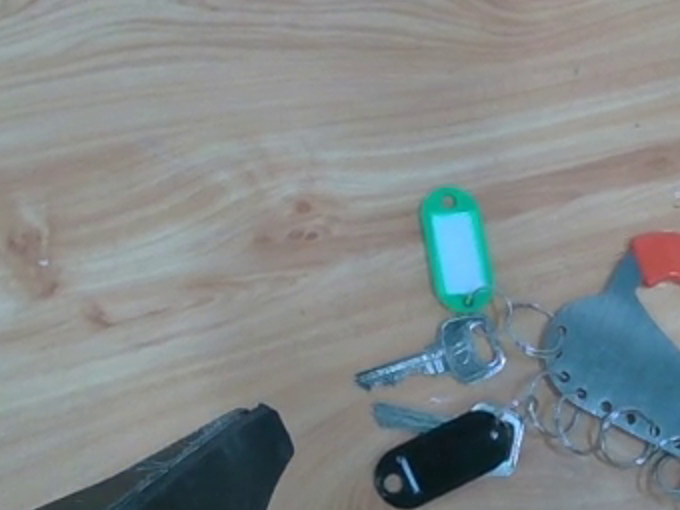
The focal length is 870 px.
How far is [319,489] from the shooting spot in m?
0.292

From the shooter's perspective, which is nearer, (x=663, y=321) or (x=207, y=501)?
(x=207, y=501)

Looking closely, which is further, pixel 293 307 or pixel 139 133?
pixel 139 133

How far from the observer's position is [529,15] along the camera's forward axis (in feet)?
1.155

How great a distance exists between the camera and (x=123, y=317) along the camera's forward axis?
1.019 ft

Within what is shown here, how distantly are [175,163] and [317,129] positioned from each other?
0.052 metres

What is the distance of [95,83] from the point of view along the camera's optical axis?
338 mm

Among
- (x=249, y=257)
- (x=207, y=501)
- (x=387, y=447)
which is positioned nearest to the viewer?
(x=207, y=501)

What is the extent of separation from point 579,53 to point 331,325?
15.1 cm

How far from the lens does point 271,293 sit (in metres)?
0.314

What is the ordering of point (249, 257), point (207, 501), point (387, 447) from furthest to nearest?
point (249, 257), point (387, 447), point (207, 501)

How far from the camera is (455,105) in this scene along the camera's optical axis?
33.8 centimetres

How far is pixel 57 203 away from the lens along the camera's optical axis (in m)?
0.323

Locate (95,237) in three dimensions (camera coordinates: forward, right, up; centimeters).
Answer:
(32.0, -8.1, 0.5)

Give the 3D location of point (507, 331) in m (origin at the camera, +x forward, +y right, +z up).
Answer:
(0.310, 0.061, -0.028)

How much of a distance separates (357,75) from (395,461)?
147 mm

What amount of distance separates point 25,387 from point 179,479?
206 mm

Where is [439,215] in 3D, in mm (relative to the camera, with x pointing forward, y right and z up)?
(320, 37, 15)

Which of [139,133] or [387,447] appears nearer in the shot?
[387,447]

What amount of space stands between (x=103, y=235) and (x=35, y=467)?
0.262 feet

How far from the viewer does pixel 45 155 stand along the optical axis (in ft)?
1.080

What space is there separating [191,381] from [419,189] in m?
0.106

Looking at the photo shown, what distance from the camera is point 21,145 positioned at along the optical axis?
33.0cm
